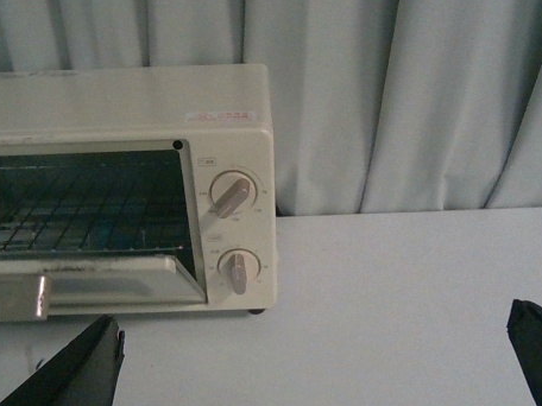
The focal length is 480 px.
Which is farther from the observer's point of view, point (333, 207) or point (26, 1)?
point (333, 207)

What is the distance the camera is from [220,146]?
0.351 meters

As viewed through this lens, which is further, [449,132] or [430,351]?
[449,132]

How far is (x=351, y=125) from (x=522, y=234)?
25.2cm

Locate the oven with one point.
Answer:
(77,102)

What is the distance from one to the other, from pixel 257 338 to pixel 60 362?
0.377m

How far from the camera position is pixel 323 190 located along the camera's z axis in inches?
24.15

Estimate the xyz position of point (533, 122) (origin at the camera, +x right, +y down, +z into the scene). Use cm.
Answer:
(30.4, -9.3, 55.8)

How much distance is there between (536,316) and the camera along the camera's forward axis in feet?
0.304

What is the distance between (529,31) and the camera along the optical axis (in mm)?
518

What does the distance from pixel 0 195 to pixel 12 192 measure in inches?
0.49

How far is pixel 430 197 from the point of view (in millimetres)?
625

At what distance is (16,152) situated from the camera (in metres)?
0.346

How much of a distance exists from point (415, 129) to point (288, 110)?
15.2cm

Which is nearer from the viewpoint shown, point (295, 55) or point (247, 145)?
point (247, 145)

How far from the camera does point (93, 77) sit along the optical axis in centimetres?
48.1

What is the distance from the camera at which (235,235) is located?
38.9cm

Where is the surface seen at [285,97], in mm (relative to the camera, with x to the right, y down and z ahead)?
(16, -118, 534)
